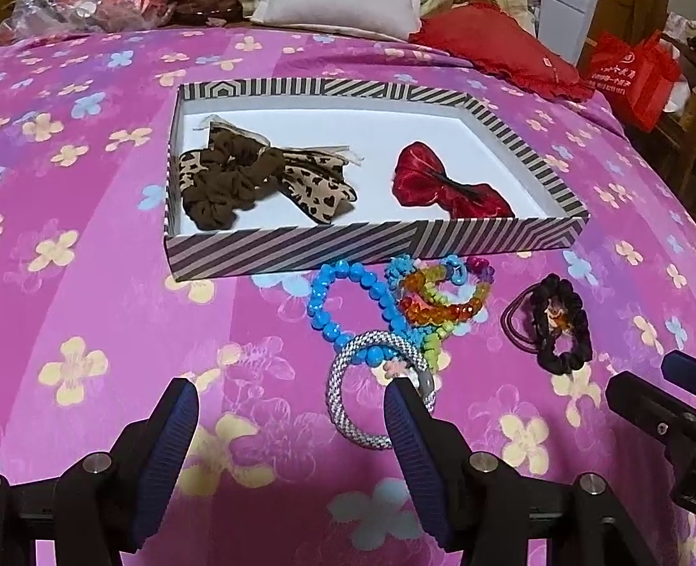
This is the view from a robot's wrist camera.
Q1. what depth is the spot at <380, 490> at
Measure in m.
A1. About 0.161 m

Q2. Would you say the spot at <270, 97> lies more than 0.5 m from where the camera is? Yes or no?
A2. No

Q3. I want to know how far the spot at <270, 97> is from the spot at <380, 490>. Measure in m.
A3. About 0.354 m

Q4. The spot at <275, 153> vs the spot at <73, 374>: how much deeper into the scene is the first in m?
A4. About 0.106 m

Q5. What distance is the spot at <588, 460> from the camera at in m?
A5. About 0.185 m

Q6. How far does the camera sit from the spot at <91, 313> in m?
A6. About 0.187 m

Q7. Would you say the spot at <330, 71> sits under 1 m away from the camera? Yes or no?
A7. Yes

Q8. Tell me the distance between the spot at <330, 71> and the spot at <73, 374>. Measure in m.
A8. About 0.483 m

